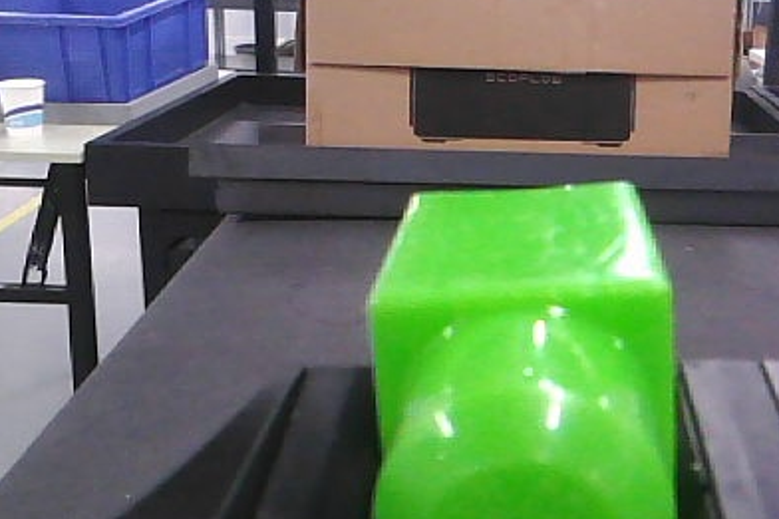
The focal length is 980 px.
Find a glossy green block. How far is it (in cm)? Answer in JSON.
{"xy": [525, 452], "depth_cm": 8.1}
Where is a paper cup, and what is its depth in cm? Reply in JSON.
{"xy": [24, 102], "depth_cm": 144.3}
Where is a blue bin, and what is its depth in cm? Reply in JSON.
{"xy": [62, 36], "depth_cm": 151.1}
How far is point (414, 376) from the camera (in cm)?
9.2
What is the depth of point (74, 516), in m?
0.539
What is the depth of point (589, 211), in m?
0.111
